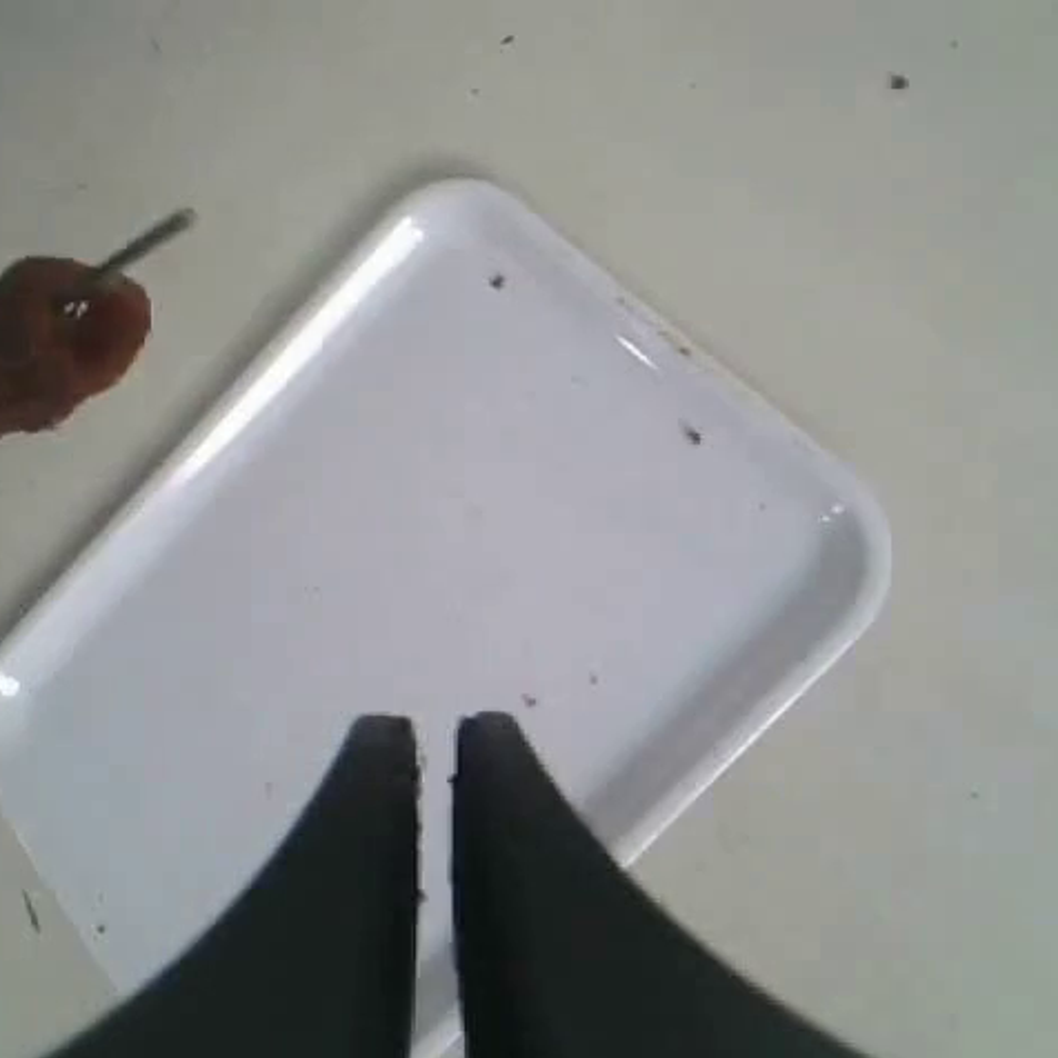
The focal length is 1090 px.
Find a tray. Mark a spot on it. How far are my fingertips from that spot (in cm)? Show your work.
Where the fingertips would meet: at (439, 798), depth ≈ 12.0 cm
Tray: at (481, 490), depth ≈ 33.2 cm
Forward = object depth - fingertip depth = 33.2 - 12.0 = 21.2 cm
Right of the fingertips ≈ 1.5 cm
Down from the fingertips ≈ -3.4 cm
Total distance = √(forward² + right² + down²) = √(21.2² + 1.5² + (-3.4)²) = 21.5 cm
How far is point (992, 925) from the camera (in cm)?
26.6
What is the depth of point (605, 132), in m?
0.340
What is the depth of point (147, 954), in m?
0.346
